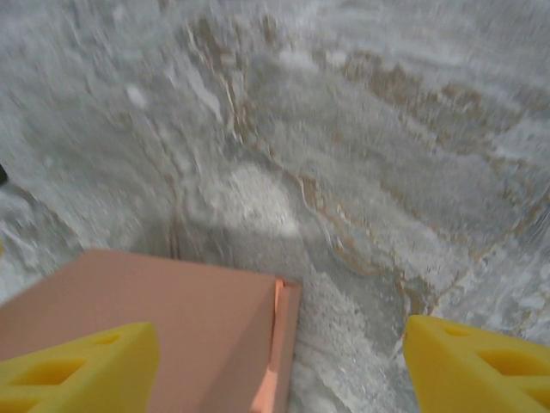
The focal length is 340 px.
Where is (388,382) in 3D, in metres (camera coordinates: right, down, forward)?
(0.066, 0.103, 0.196)

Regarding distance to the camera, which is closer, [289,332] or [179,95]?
[289,332]

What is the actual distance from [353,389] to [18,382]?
0.184 meters

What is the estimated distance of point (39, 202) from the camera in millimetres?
325

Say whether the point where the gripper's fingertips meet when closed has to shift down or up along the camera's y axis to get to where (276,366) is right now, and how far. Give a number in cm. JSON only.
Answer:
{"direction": "down", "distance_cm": 5.5}

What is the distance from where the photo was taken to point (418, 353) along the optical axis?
0.085 m

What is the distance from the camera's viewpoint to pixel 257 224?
0.806ft

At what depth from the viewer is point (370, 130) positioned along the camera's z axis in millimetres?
233

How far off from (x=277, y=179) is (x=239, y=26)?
0.489 ft

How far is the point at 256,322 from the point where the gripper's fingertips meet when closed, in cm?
7.9

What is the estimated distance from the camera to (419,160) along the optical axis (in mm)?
218

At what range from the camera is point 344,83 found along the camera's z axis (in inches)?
9.76

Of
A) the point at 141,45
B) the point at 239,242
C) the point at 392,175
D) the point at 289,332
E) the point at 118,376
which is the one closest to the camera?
the point at 118,376

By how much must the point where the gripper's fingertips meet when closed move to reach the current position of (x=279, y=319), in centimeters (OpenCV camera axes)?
(0.1, 2.9, 9.7)

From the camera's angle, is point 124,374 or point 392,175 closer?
point 124,374

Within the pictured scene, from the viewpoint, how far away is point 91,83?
13.37 inches

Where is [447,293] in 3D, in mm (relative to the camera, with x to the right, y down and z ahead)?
(101, 51, 196)

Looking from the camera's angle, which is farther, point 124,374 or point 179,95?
point 179,95

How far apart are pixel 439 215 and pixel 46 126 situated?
380 mm

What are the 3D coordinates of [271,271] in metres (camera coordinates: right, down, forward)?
(-0.004, 0.045, 0.234)

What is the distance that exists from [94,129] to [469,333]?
1.141 feet

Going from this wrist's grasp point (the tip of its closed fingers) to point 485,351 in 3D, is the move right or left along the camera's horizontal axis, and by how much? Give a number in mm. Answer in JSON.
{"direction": "right", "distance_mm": 43}

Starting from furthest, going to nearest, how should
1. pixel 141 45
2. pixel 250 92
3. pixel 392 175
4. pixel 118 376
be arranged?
pixel 141 45 → pixel 250 92 → pixel 392 175 → pixel 118 376

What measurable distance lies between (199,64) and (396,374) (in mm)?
284

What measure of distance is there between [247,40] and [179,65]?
68 mm

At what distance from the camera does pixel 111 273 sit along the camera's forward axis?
0.207 metres

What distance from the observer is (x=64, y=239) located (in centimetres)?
30.4
